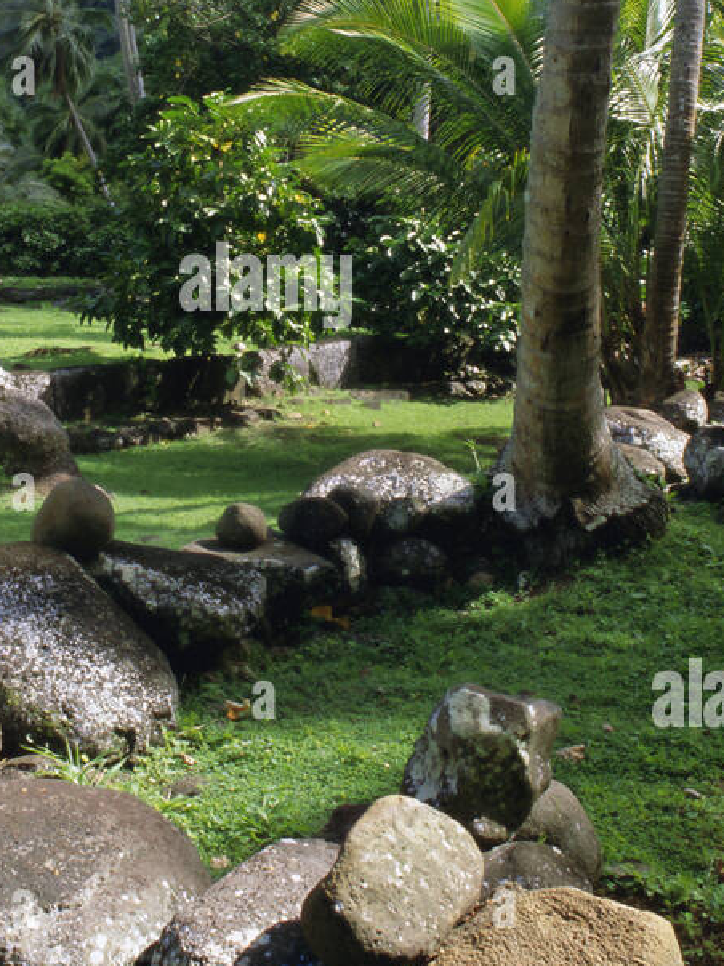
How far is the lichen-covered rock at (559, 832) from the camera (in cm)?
392.2
